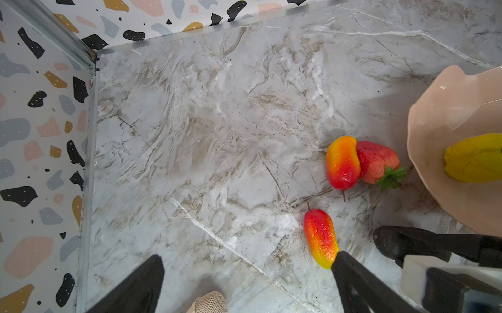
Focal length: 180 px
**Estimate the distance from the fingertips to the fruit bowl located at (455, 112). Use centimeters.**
Approx. 40.9cm

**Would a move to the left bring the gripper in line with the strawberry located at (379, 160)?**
Nope

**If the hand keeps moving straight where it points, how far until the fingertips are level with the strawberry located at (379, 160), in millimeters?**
Approx. 166mm

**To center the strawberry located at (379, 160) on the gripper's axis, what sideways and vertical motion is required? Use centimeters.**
Right: 19.0cm / down: 2.6cm

